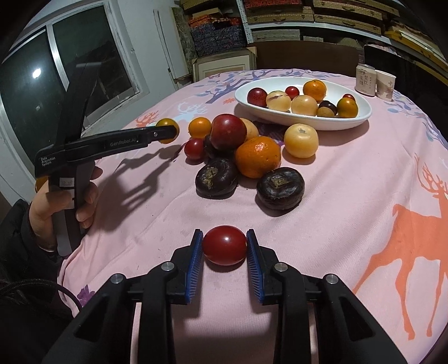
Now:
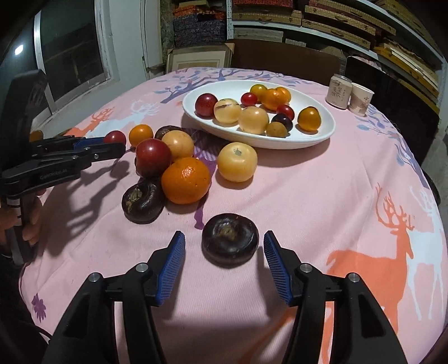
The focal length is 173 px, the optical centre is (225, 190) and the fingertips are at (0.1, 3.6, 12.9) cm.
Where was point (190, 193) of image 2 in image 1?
[262, 166]
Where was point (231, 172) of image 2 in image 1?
[298, 148]
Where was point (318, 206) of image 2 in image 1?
[373, 173]
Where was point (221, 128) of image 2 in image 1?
[282, 113]
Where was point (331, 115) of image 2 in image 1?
[365, 100]
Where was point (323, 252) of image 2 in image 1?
[388, 206]
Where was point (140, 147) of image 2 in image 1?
[219, 120]
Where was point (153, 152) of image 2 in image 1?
[232, 124]
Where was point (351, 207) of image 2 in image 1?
[399, 172]
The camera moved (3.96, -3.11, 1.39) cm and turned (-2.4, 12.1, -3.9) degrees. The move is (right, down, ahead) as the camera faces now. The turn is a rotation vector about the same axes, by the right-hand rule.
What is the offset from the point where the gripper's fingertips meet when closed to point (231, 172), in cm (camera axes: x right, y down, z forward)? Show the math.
Same point in image 1: (298, 148)
Lens distortion: too large to triangulate
Depth ≈ 16.5 cm
Right of the camera = (x − centre x) × depth / focal length = (231 − 225) × 16.5 / 173 = 0.6 cm
Down from the camera = (y − centre y) × depth / focal length = (172 − 190) × 16.5 / 173 = -1.7 cm
Offset = (right, down, depth) − fingertips = (0.6, -1.7, 16.5) − (0.1, 3.6, 12.9) = (0.5, -5.3, 3.6) cm
Between the fingers? no
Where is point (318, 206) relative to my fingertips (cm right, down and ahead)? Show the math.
Same point in image 1: (373, 173)
Lens distortion: too large to triangulate
Depth ≈ 15.4 cm
Right of the camera ≈ 9.3 cm
Down from the camera ≈ 1.6 cm
Offset = (right, down, depth) − fingertips = (9.3, 1.6, 15.4) − (0.1, 3.6, 12.9) = (9.2, -2.0, 2.5) cm
Between the fingers? no
